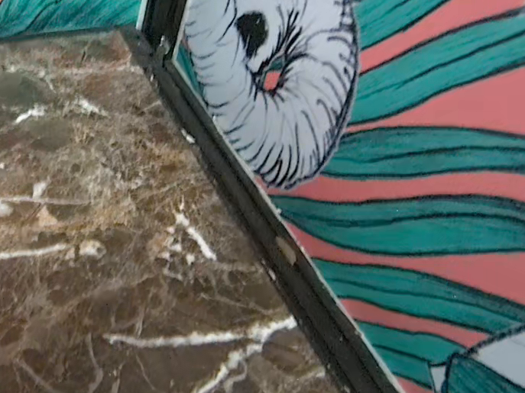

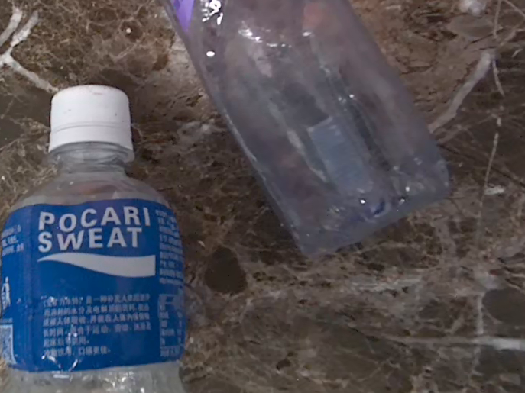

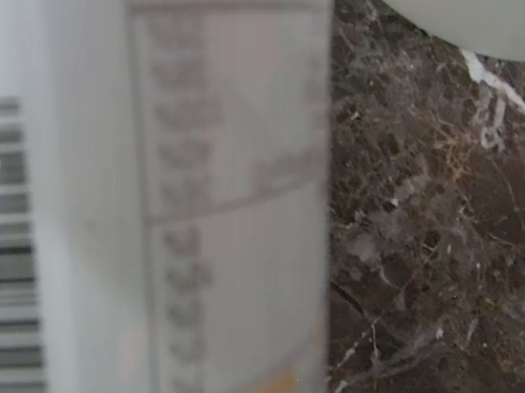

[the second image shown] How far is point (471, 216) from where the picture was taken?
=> Around 22.8 centimetres
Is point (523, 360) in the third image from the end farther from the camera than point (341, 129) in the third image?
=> Yes
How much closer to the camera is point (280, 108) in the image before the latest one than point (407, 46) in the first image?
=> 16.0 centimetres
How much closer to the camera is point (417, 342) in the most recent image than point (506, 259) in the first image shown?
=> 8.8 centimetres
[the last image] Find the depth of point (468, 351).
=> Around 24.3 centimetres
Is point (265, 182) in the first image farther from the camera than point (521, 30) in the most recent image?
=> Yes
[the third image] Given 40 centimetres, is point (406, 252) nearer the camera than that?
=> Yes
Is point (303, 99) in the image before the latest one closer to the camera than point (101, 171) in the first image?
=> Yes
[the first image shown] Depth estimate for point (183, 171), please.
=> Around 38.3 centimetres
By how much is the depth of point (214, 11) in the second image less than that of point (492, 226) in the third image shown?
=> 7.0 centimetres
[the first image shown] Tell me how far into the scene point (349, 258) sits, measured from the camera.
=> Around 41.0 centimetres
